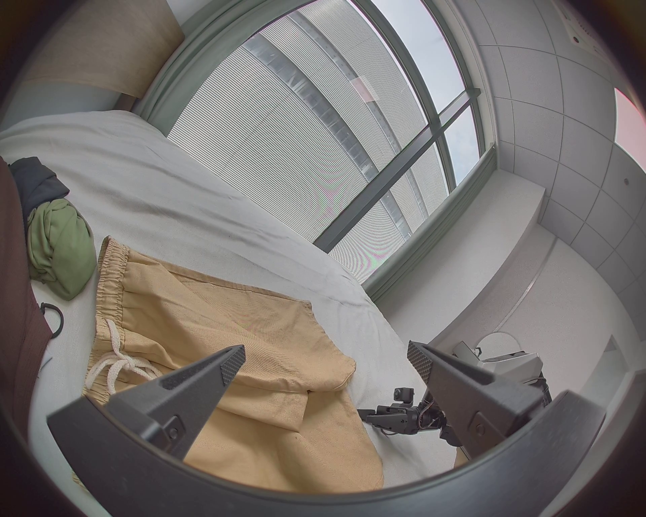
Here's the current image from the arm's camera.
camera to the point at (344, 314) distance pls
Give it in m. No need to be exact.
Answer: 0.67 m
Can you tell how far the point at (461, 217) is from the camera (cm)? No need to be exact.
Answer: 185 cm
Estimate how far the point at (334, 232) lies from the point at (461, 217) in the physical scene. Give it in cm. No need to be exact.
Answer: 176 cm
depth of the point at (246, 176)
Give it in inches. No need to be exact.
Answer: 40 in
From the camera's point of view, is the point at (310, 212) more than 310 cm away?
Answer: no
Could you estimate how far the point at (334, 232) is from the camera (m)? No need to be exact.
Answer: 1.46 m
